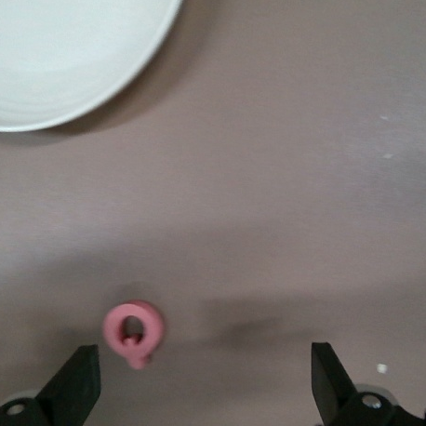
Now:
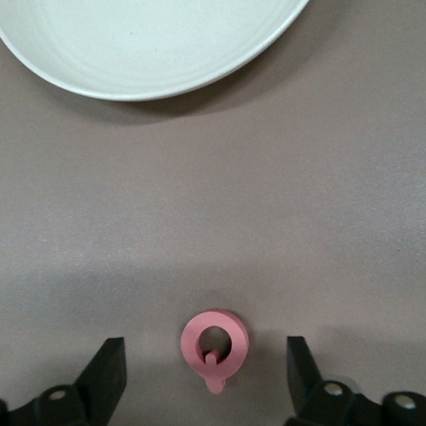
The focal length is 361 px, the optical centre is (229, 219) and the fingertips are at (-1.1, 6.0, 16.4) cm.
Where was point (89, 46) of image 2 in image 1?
out of view
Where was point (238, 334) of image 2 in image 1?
[149, 319]
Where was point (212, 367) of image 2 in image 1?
[132, 349]
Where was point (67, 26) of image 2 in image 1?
out of view
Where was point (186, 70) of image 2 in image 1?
[78, 92]
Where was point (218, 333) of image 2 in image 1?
[136, 319]
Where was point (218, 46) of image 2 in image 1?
[104, 65]
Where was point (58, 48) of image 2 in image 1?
out of view
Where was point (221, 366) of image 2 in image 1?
[140, 346]
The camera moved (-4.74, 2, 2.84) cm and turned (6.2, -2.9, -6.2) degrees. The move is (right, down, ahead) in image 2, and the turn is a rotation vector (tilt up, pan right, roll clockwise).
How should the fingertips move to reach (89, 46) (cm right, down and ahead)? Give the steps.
Same point in image 1: out of view, so can't triangulate
Depth by eye ≈ 20.3 cm
Right of the camera = (x − centre x) × depth / focal length = (89 − 229) × 20.3 / 361 = -7.9 cm
Down from the camera = (y − centre y) × depth / focal length = (46 − 219) × 20.3 / 361 = -9.7 cm
From the fingertips = (right, down, depth) − fingertips = (-7.9, -9.7, 20.3) − (-1.1, 6.0, 16.4) = (-6.8, -15.7, 3.9) cm
Between the fingers? no
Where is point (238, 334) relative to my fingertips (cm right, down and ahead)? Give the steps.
Same point in image 1: (149, 319)
Lens distortion: small
With the camera's turn undone = (149, 319) rotated by (-6.2, 2.9, 6.2) degrees = (153, 352)
Disparity in x = 153 − 238 = -85 px
Pixels from centre = 153 − 229 = -76 px
Depth = (focal length × move right − pixels from centre × move ahead) / disparity = (361 × (-4.74) − (-76) × 2.84) / (-85) = (-1711.14 − (-215.84)) / (-85) = -1495.3 / (-85) = 17.6 cm
Right of the camera = (x − centre x) × depth / focal length = (238 − 229) × 17.6 / 361 = 0.4 cm
Down from the camera = (y − centre y) × depth / focal length = (334 − 219) × 17.6 / 361 = 5.6 cm
From the fingertips = (right, down, depth) − fingertips = (0.4, 5.6, 17.6) − (-1.1, 6.0, 16.4) = (1.5, -0.4, 1.2) cm
Between the fingers? maybe
